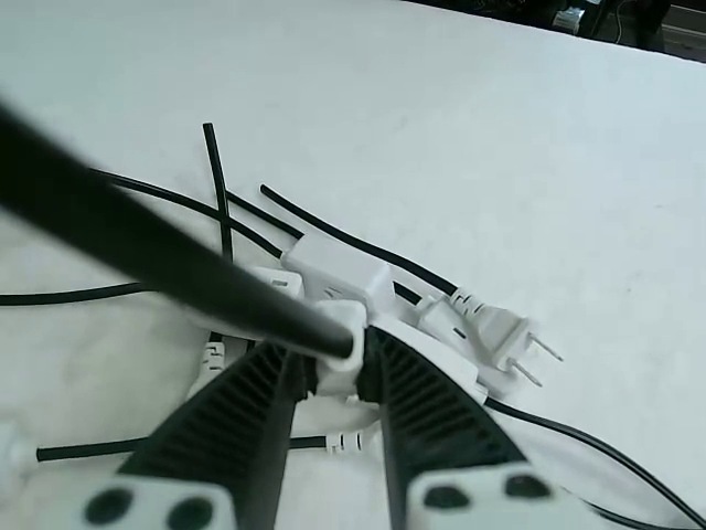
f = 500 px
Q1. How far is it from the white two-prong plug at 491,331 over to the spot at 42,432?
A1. 0.197 meters

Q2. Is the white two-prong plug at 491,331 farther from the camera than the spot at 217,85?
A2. no

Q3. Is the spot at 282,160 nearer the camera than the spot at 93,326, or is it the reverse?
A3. the spot at 93,326

